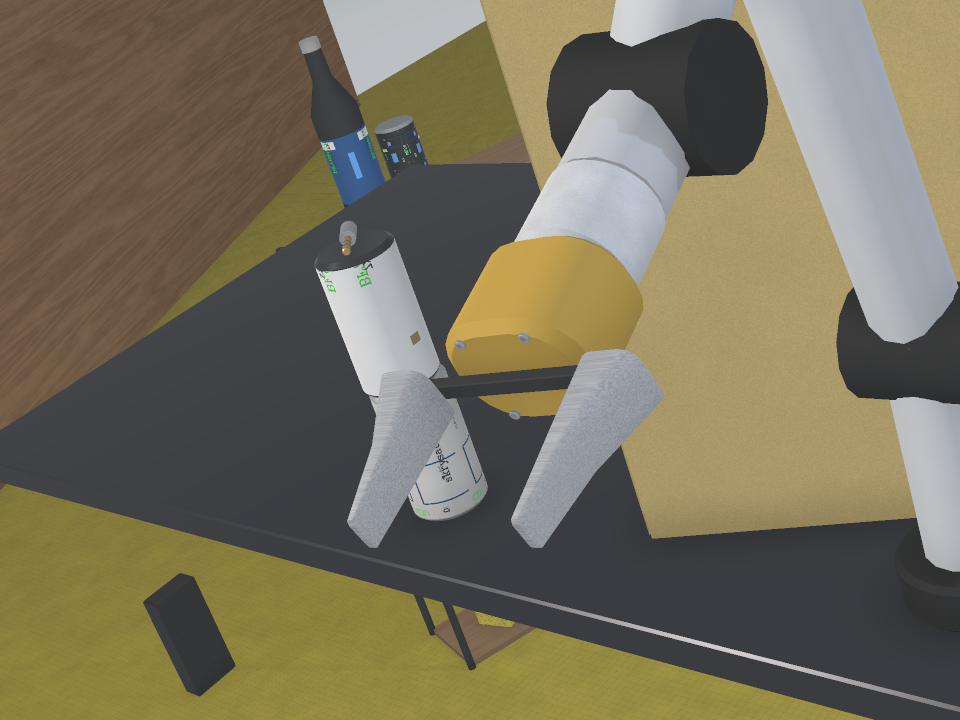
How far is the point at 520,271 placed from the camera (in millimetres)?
632

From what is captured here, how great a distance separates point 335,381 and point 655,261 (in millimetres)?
634

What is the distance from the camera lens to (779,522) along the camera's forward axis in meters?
1.104

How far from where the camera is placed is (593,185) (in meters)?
0.659

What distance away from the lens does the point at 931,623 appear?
95.4 cm

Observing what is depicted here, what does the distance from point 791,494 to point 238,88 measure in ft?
15.253

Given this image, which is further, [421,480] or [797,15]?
[421,480]

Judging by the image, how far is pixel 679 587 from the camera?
108.2 cm

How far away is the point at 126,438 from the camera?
1636mm

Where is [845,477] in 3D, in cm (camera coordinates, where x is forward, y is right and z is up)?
(106.8, 25.6, -8.2)

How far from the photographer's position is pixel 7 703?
302.4cm

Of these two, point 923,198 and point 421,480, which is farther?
point 421,480

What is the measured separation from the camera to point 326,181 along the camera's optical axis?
5.580 m

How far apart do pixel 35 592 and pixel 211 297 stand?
66.83 inches

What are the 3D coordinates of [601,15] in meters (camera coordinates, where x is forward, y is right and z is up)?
(0.956, 0.076, 0.216)

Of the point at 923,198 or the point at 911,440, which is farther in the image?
the point at 911,440

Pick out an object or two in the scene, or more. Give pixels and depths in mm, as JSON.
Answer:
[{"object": "plug", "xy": [347, 236], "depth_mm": 1187}]

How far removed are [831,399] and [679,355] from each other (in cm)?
10.7
